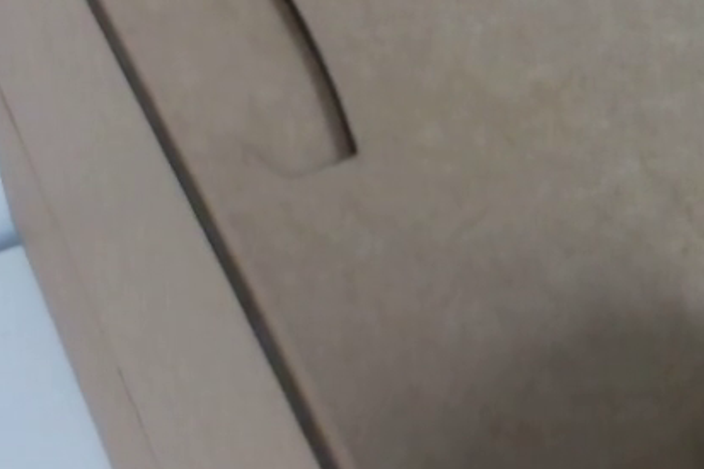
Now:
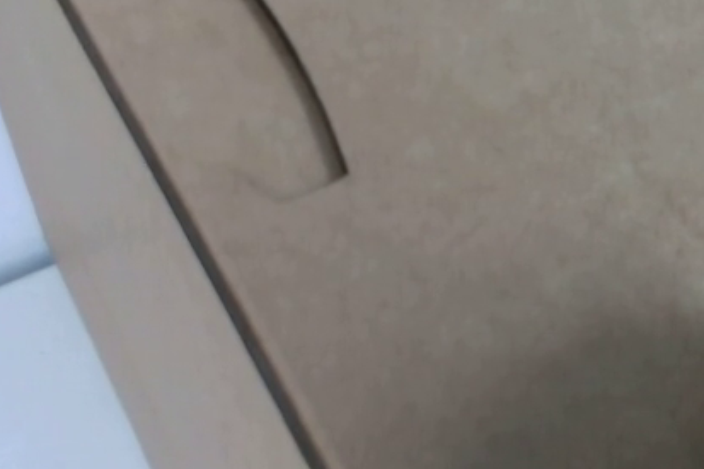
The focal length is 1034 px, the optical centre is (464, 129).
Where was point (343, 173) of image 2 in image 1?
[352, 152]
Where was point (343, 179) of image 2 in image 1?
[352, 159]
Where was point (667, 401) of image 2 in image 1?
[666, 399]
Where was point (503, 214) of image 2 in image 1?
[509, 204]
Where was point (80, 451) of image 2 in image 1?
[38, 433]
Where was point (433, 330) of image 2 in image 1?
[435, 316]
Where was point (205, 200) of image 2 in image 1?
[208, 173]
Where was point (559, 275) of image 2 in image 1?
[563, 268]
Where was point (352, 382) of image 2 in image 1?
[351, 364]
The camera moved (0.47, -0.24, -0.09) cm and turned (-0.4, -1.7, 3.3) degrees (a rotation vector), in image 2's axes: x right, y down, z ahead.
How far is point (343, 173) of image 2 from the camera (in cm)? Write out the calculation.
In image 1: (352, 152)
Lens distortion: small
Without the rotation = (352, 152) rotated by (0.4, 1.7, -3.3) degrees = (384, 150)
Parallax in x = 384 − 343 = 41 px
Pixels from centre = 384 − 464 = -80 px
Depth = (focal length × move right − pixels from centre × move ahead) / parallax = (1034 × 0.47 − (-80) × (-0.09)) / 41 = (485.98 − 7.2) / 41 = 478.78 / 41 = 11.7 cm
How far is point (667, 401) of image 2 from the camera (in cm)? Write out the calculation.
In image 1: (666, 399)
Lens distortion: small
Without the rotation = (666, 399) rotated by (0.4, 1.7, -3.3) degrees = (713, 380)
Parallax in x = 713 − 667 = 46 px
Pixels from centre = 713 − 464 = 249 px
Depth = (focal length × move right − pixels from centre × move ahead) / parallax = (1034 × 0.47 − 249 × (-0.09)) / 46 = (485.98 − (-22.41)) / 46 = 508.39 / 46 = 11.1 cm
